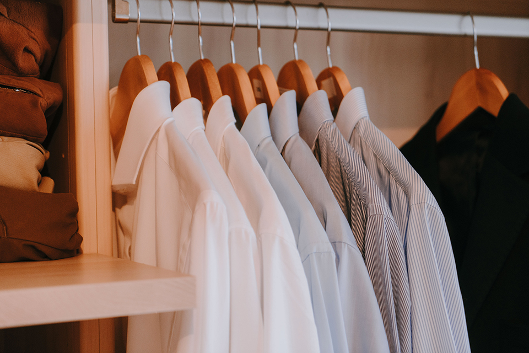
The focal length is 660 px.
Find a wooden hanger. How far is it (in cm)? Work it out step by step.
Position in the image: (471, 95)
Edges: (438, 140), (488, 70)
Span in the image = sqrt((488 - 438)**2 + (140 - 70)**2) = 86 px
Physical span ~ 13.4 cm
Distance = focal length * physical span / span in the image = 660 * 13.4 / 86 = 102.8 cm
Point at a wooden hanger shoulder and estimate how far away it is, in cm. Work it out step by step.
Position in the image: (129, 92)
Edges: (114, 149), (144, 55)
Span in the image = sqrt((144 - 114)**2 + (149 - 55)**2) = 99 px
Physical span ~ 12.8 cm
Distance = focal length * physical span / span in the image = 660 * 12.8 / 99 = 85.3 cm
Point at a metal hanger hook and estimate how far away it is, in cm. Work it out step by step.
Position in the image: (475, 41)
Edges: (471, 12), (478, 68)
Span in the image = sqrt((478 - 471)**2 + (68 - 12)**2) = 56 px
Physical span ~ 8.5 cm
Distance = focal length * physical span / span in the image = 660 * 8.5 / 56 = 100.2 cm
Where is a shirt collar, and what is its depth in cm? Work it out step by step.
Position in the image: (140, 132)
Edges: (116, 190), (161, 81)
Span in the image = sqrt((161 - 116)**2 + (190 - 81)**2) = 118 px
Physical span ~ 14.4 cm
Distance = focal length * physical span / span in the image = 660 * 14.4 / 118 = 80.5 cm
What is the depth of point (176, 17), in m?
0.903
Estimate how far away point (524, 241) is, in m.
0.876
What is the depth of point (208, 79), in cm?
89.9
